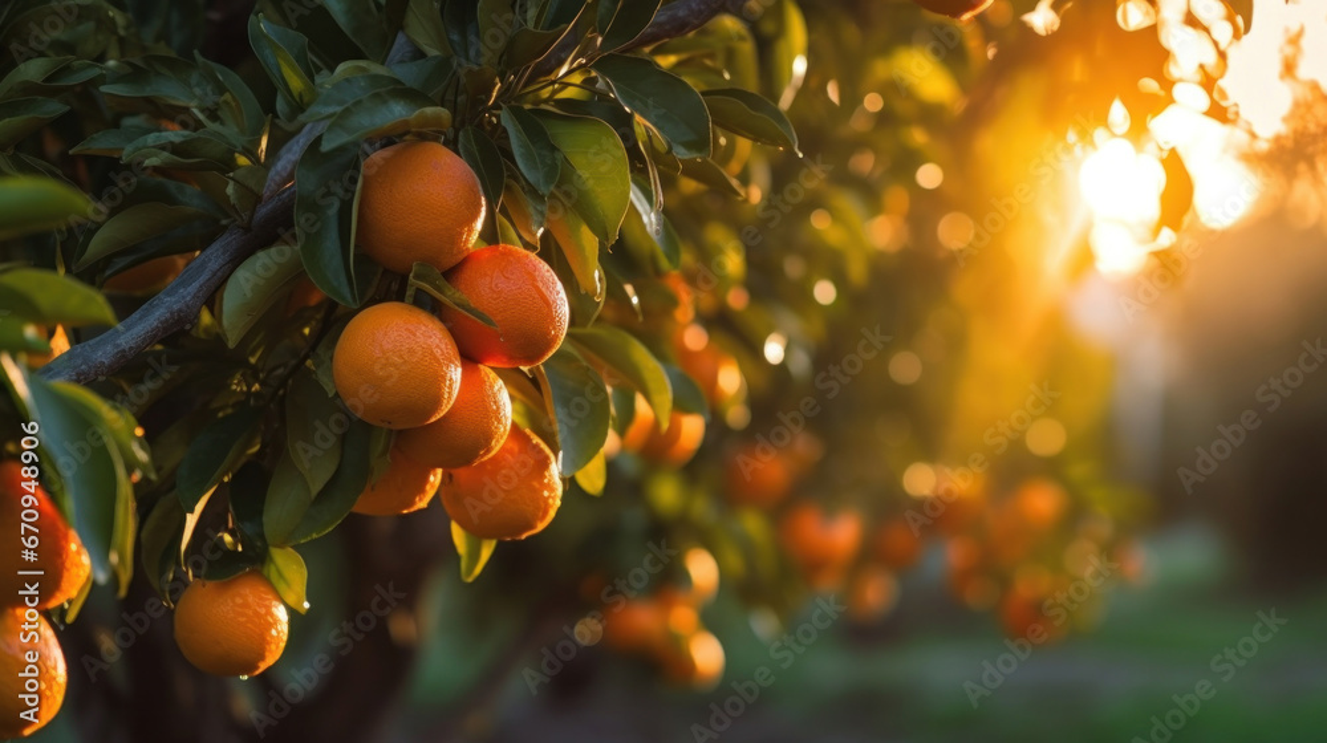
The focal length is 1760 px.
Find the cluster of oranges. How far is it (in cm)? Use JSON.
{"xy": [451, 352], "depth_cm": 98.3}
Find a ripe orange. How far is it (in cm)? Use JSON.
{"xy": [508, 307], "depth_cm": 98.9}
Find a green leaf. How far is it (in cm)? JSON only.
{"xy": [86, 470], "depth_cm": 81.0}
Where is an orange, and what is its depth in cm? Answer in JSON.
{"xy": [418, 207], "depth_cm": 96.8}
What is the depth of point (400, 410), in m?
0.964
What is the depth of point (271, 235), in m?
1.020
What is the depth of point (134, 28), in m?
1.276
